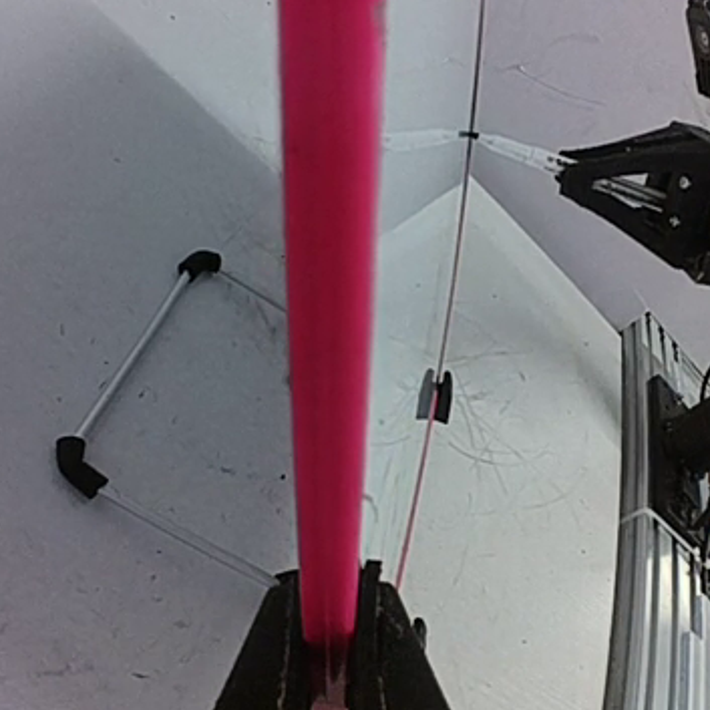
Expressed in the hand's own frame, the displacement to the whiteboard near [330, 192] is 1 millimeter left, 71 millimeters up and 19 millimeters back.
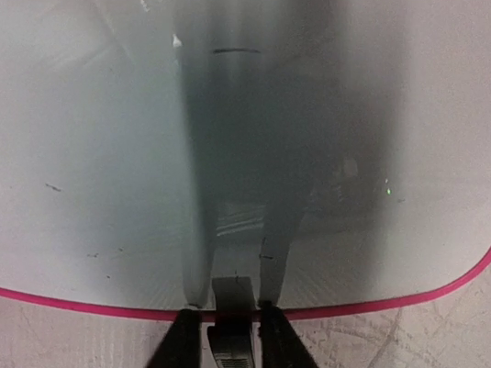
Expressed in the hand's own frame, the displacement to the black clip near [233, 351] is 1 millimeter left, 8 millimeters down and 7 millimeters back.
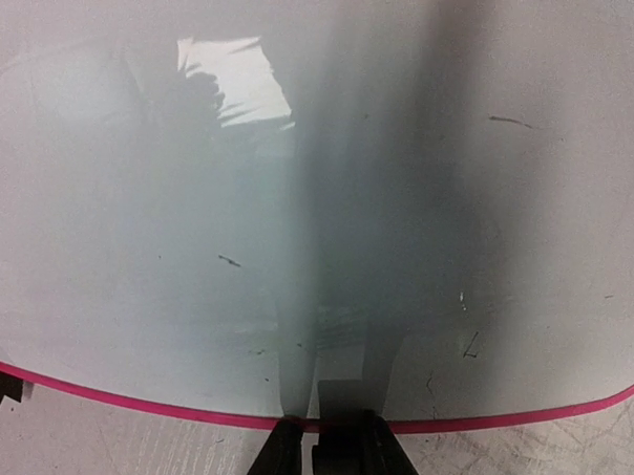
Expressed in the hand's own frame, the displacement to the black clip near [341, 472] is 1 millimeter right, 6 millimeters down and 10 millimeters back.
